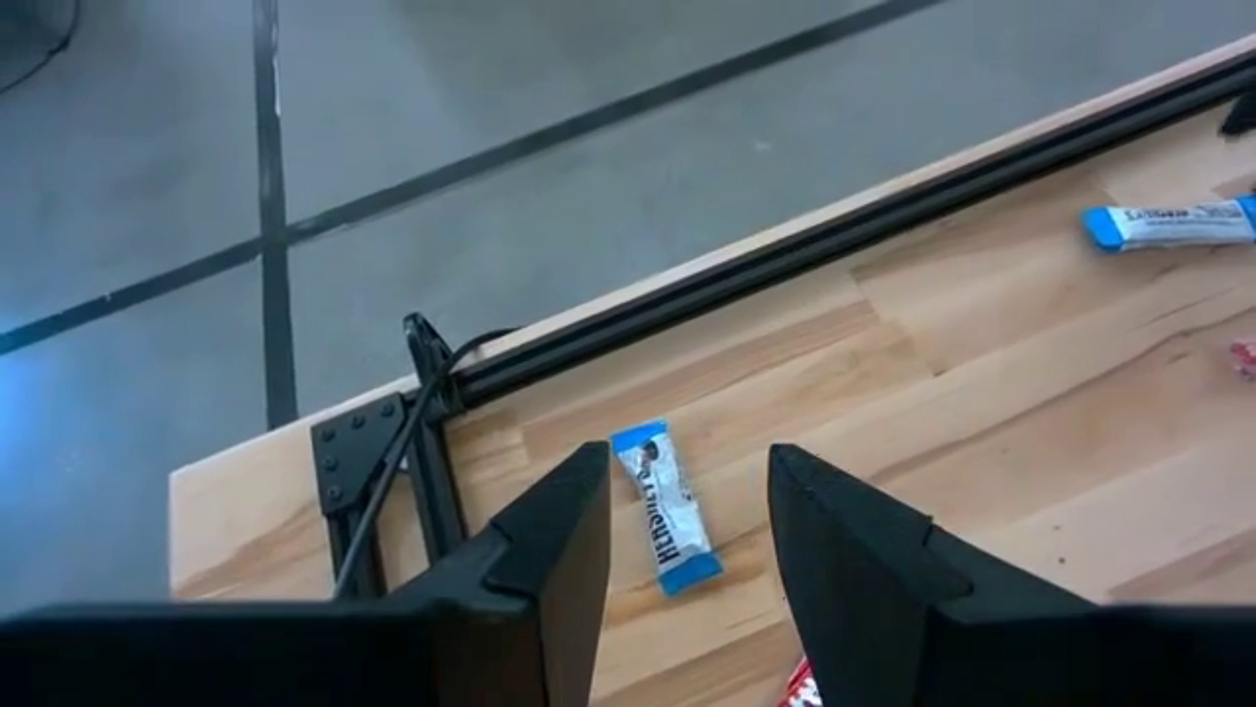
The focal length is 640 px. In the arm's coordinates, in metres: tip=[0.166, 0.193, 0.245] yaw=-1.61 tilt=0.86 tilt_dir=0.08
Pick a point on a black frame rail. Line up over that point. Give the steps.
Black frame rail: pixel (856, 228)
Where the gripper would land: (722, 630)
Gap right in the picture ~ 0.102 m
Gap up in the picture ~ 0.234 m
Picture right, in the arm's axes = (cos(yaw), sin(yaw)) = (cos(-1.61), sin(-1.61)) = (-0.039, -0.999)
Picture up, in the arm's axes = (-sin(yaw), cos(yaw)) = (0.999, -0.039)
Move = gap right * picture right + gap up * picture up = 0.102 * (-0.039, -0.999) + 0.234 * (0.999, -0.039) = (0.230, -0.111) m
Target = tip + move = (0.166, 0.193) + (0.230, -0.111) = (0.396, 0.082) m
Length of the move = sqrt(0.230**2 + (-0.111)**2) = 0.255 m
Lined up already (within 0.02 m)? 0.255 >= 0.02, so no
